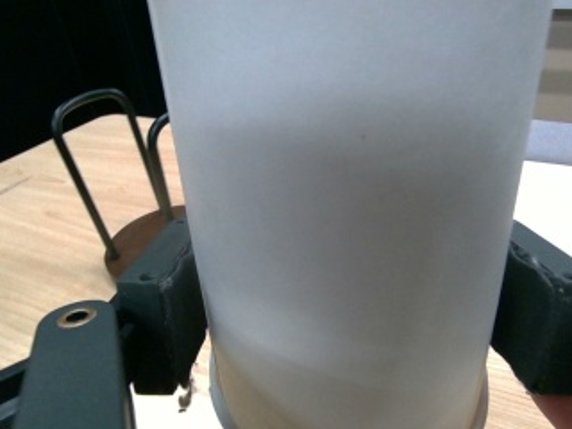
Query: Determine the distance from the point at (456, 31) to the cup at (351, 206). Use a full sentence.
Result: Measured point to point, the point at (456, 31) and the cup at (351, 206) are 0.024 m apart.
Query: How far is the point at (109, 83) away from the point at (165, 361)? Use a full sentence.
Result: The real-world distance between the point at (109, 83) and the point at (165, 361) is approximately 1.529 m.
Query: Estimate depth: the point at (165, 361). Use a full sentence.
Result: From the viewpoint of this photo, the point at (165, 361) is 0.074 m away.
